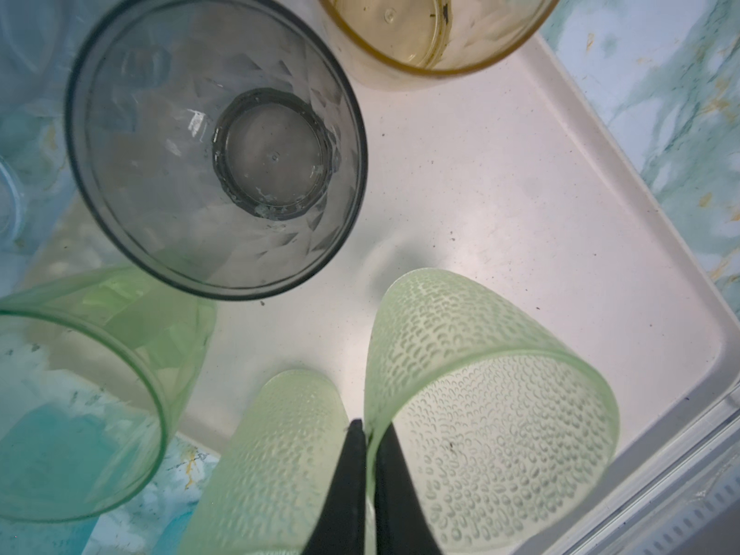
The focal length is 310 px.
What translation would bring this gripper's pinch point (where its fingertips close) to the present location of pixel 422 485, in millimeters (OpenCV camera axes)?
(20, 26, 22)

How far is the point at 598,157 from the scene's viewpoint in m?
0.168

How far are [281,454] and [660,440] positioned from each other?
28.4cm

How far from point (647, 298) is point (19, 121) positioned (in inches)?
14.00

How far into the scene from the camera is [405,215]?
0.168 metres

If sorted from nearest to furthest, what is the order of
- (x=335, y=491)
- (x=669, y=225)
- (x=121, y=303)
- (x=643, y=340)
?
(x=335, y=491)
(x=121, y=303)
(x=669, y=225)
(x=643, y=340)

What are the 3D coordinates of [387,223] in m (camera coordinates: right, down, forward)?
(0.010, -0.028, 0.168)

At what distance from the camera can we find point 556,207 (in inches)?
6.95

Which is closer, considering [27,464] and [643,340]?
[27,464]

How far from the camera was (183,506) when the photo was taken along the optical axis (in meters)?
0.220

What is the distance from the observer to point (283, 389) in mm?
170

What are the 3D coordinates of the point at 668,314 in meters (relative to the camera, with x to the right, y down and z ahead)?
(0.202, 0.023, 0.212)

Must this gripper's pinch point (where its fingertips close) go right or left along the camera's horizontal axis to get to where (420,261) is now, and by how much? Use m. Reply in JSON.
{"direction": "right", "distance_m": 0.030}

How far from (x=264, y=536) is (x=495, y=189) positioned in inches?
6.70

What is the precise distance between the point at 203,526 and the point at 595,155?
0.235 metres

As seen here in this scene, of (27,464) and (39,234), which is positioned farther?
(39,234)

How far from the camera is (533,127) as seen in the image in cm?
16.0

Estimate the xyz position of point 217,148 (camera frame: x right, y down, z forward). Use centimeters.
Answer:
(-7.1, -5.7, 14.1)

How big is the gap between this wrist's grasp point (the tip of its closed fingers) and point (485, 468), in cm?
5.5

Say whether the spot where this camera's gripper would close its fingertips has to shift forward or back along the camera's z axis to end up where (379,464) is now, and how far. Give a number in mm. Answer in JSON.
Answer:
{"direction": "back", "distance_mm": 20}

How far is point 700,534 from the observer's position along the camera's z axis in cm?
29.9

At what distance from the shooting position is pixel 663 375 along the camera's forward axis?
0.230 meters

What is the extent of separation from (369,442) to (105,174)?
0.095 meters

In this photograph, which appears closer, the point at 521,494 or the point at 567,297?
the point at 521,494

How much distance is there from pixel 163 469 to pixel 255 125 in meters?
0.209

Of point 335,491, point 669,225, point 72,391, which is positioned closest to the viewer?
point 335,491

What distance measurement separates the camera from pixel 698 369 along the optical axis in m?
0.232
